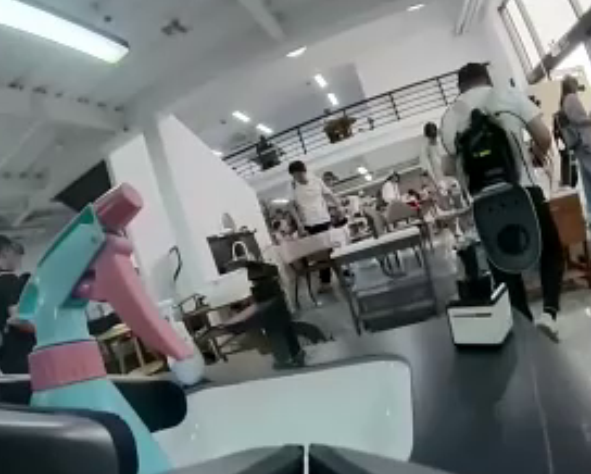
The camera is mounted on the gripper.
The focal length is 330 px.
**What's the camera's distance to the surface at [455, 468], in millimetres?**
Roughly 208 millimetres from the viewpoint.

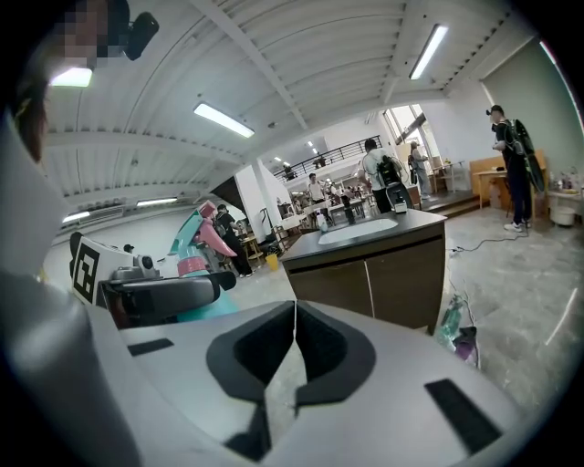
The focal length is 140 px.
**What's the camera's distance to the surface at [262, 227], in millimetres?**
Roughly 4361 millimetres from the viewpoint.

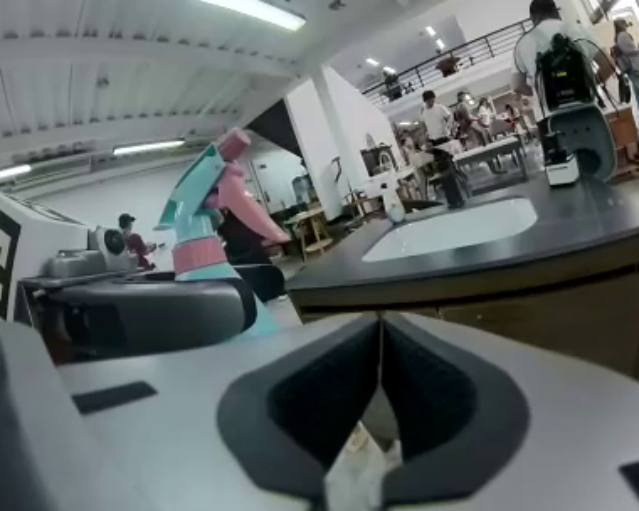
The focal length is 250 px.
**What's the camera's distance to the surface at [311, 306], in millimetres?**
Roughly 690 millimetres from the viewpoint.

